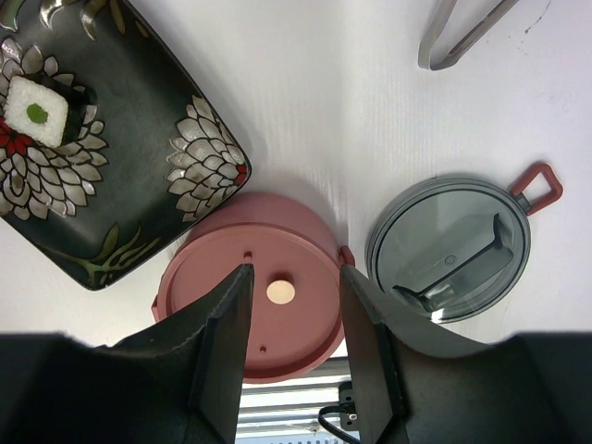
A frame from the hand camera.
(1) How far does the camera sit from point (x=223, y=399)? Measure in cm. Digits only.
Solution: 9.5
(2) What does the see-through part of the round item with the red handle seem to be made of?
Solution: It seems to be made of clear glass or plastic.
(3) I need the depth offset of the black flower-patterned plate at (x=121, y=185) relative to point (x=425, y=323), please. Measure in cm. Digits only.
Solution: 20.8
(4) What is the direct line distance between the black flower-patterned plate at (x=121, y=185) and the point at (x=449, y=244)? Measure in cm. Digits only.
Solution: 28.2
(5) Where along the depth axis is the point at (x=449, y=244), counting from the camera? Measure in cm. Digits only.
Solution: 31.6
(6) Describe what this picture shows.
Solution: A robot gripper's dark fingers are above a pale table holding a pink lidded pot, a round clear-topped item with a red handle, and a dark flower-patterned plate with a piece of sushi on it.
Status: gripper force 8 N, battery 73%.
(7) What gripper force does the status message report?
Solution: 8 N
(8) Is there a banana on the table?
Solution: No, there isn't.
